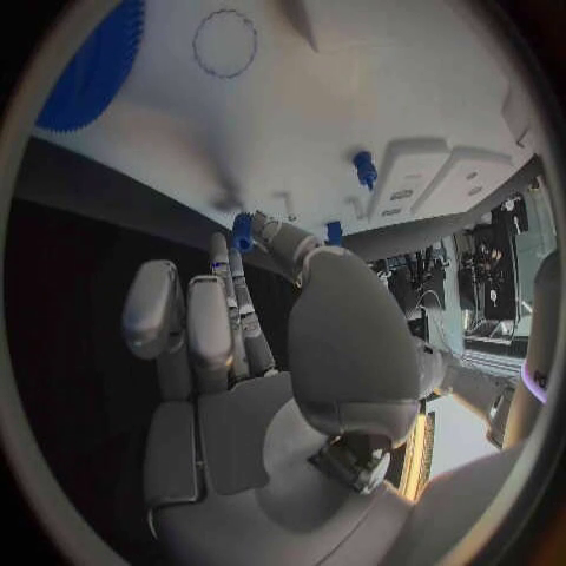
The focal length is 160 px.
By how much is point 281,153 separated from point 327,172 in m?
0.042

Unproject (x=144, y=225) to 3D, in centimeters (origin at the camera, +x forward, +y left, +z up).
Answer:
(12.4, 13.7, 4.7)

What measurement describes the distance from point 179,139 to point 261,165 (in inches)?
2.08

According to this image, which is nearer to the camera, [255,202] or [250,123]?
[250,123]

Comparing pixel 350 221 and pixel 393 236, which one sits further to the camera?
pixel 393 236

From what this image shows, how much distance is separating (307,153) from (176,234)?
153 millimetres

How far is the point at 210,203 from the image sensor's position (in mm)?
121

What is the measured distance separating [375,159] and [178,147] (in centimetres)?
13.3

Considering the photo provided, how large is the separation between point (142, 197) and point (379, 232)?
33.2cm

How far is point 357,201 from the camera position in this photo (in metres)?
0.149

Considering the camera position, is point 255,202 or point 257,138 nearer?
point 257,138

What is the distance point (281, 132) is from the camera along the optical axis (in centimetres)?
7.3

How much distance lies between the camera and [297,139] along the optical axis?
0.260 feet

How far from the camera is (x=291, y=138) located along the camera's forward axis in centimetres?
7.8

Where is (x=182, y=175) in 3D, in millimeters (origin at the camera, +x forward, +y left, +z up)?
(85, 64, 58)

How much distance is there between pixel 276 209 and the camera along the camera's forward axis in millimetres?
151

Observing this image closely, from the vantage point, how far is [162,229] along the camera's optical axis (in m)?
0.139

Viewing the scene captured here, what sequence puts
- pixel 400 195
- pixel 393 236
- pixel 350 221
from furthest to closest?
pixel 393 236 > pixel 350 221 > pixel 400 195

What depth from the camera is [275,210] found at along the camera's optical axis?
152 millimetres

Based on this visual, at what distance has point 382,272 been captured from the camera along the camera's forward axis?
1.243 m

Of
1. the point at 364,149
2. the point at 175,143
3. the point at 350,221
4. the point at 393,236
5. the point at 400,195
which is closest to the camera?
the point at 175,143

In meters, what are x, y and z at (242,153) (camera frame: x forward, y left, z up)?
(0.083, 0.022, 0.063)

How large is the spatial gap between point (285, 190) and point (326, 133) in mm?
55
